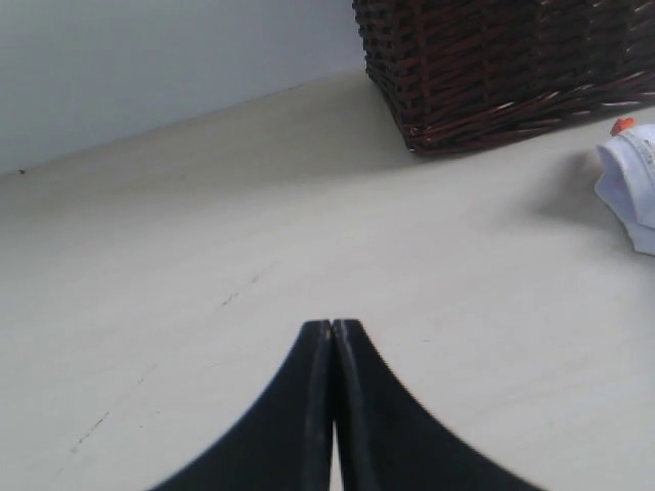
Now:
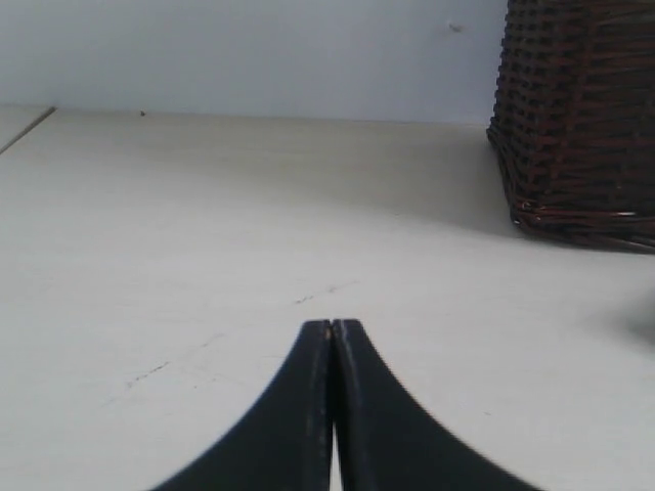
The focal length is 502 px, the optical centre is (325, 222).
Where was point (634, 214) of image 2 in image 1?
[512, 103]
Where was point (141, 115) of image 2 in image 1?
[22, 173]
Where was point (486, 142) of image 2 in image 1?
[369, 82]
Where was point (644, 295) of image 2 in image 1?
[543, 175]
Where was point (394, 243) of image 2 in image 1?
[305, 212]
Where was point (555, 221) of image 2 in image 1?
[445, 136]
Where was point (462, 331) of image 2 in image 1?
[386, 272]
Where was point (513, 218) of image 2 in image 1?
[408, 147]
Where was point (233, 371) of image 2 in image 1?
[176, 396]
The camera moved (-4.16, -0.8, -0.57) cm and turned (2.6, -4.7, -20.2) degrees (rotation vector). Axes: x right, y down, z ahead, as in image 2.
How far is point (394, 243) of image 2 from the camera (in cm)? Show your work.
In image 1: (305, 212)
Lens distortion: small
With the camera's turn undone = (305, 212) rotated by (-2.6, 4.7, 20.2) degrees = (346, 235)
Disparity in x = 346 - 394 = -48 px
Pixels from centre = 346 - 325 = 21 px
Depth = (focal length · move right - pixels from centre · move ahead) / disparity = (502 · (-4.16) - 21 · (-0.57)) / (-48) = (-2088.32 - (-11.97)) / (-48) = -2076.35 / (-48) = 43.3 cm
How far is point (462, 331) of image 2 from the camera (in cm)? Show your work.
In image 1: (386, 272)
Lens distortion: small
With the camera's turn undone = (386, 272) rotated by (-2.6, 4.7, 20.2) degrees = (402, 321)
Disparity in x = 402 - 462 = -60 px
Pixels from centre = 402 - 325 = 77 px
Depth = (focal length · move right - pixels from centre · move ahead) / disparity = (502 · (-4.16) - 77 · (-0.57)) / (-60) = (-2088.32 - (-43.89)) / (-60) = -2044.43 / (-60) = 34.1 cm
